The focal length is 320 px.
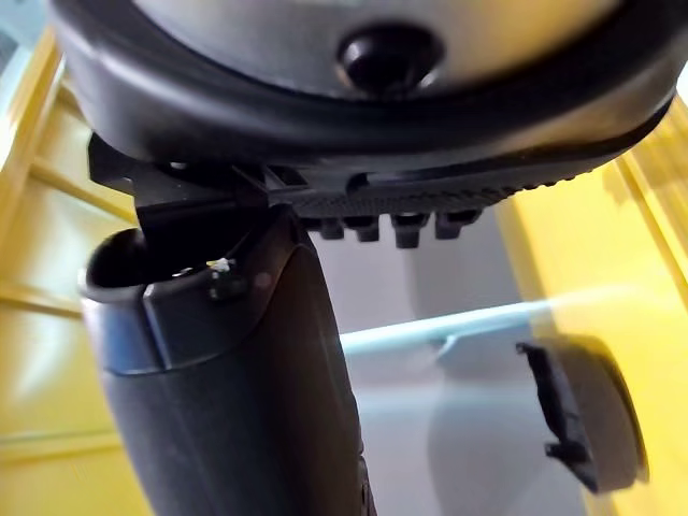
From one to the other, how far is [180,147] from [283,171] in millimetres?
19

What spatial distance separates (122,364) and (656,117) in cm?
10.9

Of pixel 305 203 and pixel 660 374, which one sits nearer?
pixel 305 203

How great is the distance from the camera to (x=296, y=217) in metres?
0.07

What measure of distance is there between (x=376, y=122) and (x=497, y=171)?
28mm

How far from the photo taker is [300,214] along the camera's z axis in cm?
9.3

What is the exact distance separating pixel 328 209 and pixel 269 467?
5.9 centimetres

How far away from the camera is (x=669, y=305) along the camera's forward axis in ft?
0.55

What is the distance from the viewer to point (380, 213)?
9.1 centimetres

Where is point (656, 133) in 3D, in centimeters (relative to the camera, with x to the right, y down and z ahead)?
(14.7, -6.2, 15.3)

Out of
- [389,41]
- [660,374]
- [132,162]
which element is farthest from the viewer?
[660,374]

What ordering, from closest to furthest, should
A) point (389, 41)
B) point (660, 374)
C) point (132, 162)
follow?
point (389, 41) → point (132, 162) → point (660, 374)

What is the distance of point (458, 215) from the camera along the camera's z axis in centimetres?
9.8

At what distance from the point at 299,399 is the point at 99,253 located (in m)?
0.05

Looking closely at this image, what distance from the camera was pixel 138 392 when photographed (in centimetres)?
5.6

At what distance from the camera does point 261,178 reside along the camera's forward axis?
6.8 cm

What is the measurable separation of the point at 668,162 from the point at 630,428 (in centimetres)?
18.9

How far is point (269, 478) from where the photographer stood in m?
0.06

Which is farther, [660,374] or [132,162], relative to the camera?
[660,374]

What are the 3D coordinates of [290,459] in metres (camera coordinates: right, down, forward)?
(-0.012, 0.038, 0.063)

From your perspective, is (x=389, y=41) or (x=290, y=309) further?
(x=290, y=309)

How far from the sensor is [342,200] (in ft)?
0.26

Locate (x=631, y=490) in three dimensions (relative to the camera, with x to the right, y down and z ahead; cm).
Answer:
(21.8, 17.7, 24.3)
